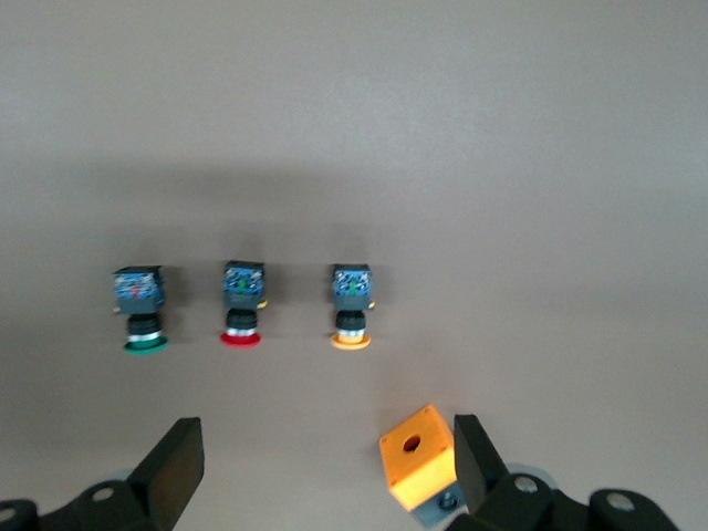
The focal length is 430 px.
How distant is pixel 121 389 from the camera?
435 millimetres

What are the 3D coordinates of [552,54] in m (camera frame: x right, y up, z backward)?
(0.176, 0.191, -0.382)

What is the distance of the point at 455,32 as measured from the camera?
371mm

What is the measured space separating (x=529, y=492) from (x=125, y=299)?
37.8cm

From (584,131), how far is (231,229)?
1.135 feet

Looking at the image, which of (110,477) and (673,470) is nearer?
(110,477)

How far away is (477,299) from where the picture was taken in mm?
439

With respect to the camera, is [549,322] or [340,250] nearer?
[340,250]

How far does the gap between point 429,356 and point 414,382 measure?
3.3cm

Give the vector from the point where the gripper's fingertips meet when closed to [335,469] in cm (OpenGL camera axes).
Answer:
(-1.3, -16.9, -31.8)

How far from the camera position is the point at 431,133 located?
0.392 metres

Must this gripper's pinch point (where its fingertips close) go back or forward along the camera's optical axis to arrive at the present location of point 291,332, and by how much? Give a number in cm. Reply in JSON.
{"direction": "forward", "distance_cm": 27.0}

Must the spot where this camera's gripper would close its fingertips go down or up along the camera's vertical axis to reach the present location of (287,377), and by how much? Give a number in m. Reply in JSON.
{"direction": "down", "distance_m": 0.056}

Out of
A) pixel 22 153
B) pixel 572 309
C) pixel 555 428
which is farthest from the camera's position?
pixel 555 428

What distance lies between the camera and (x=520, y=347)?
1.503 feet

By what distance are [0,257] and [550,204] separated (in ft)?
1.713

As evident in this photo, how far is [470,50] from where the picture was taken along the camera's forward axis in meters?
0.375

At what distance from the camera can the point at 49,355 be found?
0.420 m

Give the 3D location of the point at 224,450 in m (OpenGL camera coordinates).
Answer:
(-0.144, -0.200, -0.464)

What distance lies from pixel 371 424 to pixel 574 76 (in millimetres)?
401

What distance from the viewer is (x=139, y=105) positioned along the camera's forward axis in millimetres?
367

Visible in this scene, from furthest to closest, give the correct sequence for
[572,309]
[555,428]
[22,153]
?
[555,428]
[572,309]
[22,153]

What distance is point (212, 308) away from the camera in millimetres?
420

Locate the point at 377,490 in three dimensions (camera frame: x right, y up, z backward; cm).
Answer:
(2.5, -25.9, -49.3)

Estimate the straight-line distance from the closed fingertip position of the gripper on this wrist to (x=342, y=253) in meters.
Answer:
0.263

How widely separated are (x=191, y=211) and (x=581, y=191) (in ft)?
1.227
